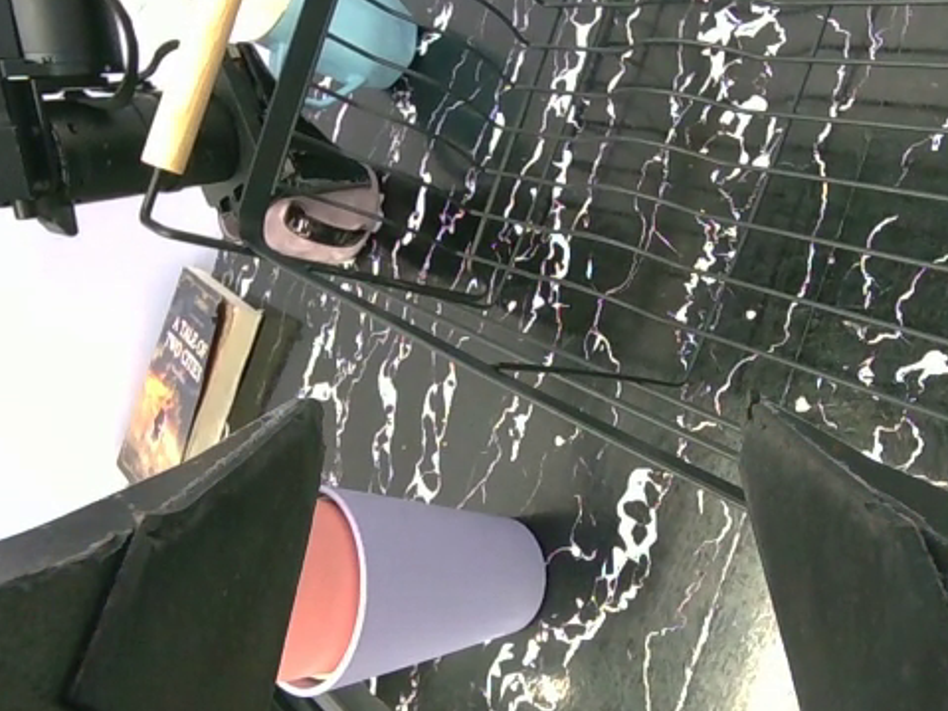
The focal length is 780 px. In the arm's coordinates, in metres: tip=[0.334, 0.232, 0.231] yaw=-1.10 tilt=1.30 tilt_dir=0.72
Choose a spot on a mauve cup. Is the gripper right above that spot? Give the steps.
Mauve cup: pixel (450, 579)
Where the gripper would land: (898, 502)
Offset right in the picture ≈ -0.174 m
Offset up in the picture ≈ -0.026 m
Picture right, in the arm's axes = (cos(yaw), sin(yaw)) = (cos(-1.10), sin(-1.10)) = (0.454, -0.891)
Picture up, in the arm's axes = (-sin(yaw), cos(yaw)) = (0.891, 0.454)
Move = offset right * picture right + offset up * picture up = -0.174 * (0.454, -0.891) + (-0.026) * (0.891, 0.454) = (-0.102, 0.143) m
Target = tip + move = (0.334, 0.232) + (-0.102, 0.143) = (0.232, 0.375) m
Distance to move = sqrt((-0.102)^2 + 0.143^2) = 0.176 m
Lined up (within 0.02 m)? 0.176 >= 0.02, so no
